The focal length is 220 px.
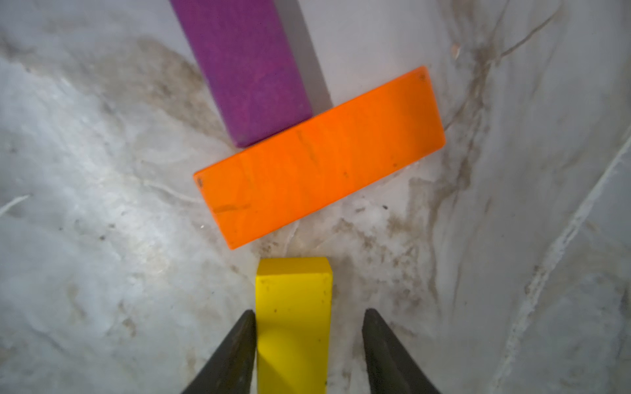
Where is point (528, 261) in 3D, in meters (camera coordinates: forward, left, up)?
(0.117, -0.115, -0.033)

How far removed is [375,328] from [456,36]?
11.3 centimetres

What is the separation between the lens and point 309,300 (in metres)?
0.085

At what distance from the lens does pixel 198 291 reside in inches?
3.76

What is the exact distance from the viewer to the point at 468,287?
4.50 inches

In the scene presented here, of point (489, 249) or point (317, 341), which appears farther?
point (489, 249)

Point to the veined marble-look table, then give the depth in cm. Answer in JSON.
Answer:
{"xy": [102, 239], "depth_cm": 8.6}

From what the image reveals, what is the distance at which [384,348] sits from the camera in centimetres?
7.1

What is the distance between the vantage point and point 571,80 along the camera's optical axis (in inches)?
3.97

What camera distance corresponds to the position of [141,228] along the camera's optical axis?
8.8 centimetres

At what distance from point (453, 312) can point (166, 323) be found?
0.139 metres

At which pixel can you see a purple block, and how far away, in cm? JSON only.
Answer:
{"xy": [245, 68], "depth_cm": 7.0}

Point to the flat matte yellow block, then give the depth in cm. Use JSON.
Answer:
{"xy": [293, 307], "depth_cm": 8.4}

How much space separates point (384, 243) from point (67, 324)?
13.7 cm

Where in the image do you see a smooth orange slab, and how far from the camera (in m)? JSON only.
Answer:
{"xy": [319, 157], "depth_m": 0.078}

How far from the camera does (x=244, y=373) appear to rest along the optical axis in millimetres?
80

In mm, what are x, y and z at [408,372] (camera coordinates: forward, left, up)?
(62, -28, -47)

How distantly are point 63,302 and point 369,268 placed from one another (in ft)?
0.421

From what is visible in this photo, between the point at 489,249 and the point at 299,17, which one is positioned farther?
the point at 489,249

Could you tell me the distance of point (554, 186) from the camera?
110 millimetres
